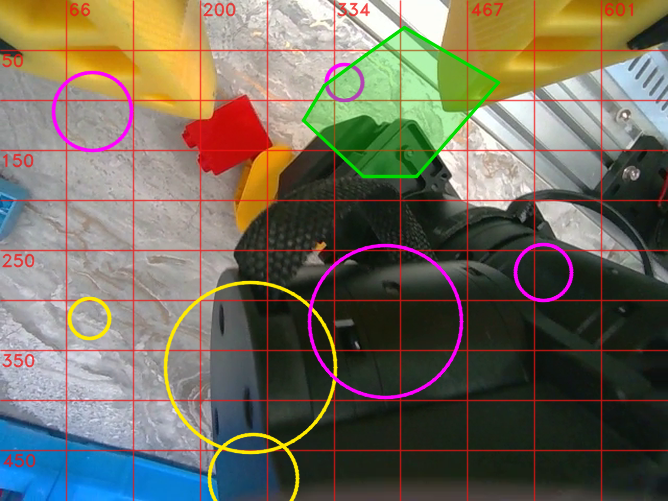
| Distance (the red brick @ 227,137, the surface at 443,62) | 16.4 centimeters. |
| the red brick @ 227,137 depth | 22.9 centimeters. |
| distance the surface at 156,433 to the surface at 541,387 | 33.6 centimeters. |
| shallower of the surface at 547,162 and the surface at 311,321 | The surface at 311,321. |
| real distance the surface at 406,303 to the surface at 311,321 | 1.8 centimeters. |
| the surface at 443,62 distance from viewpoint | 9.1 centimeters. |
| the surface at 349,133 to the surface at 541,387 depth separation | 12.4 centimeters. |
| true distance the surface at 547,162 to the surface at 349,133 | 21.9 centimeters. |
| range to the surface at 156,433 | 32.5 centimeters. |
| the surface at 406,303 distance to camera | 7.1 centimeters. |
